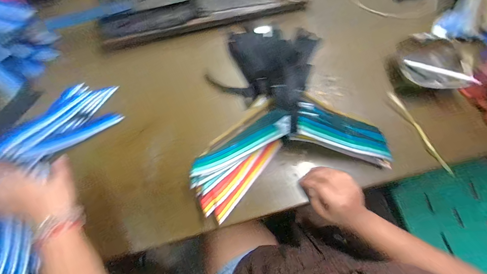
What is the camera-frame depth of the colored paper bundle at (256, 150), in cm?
39.4
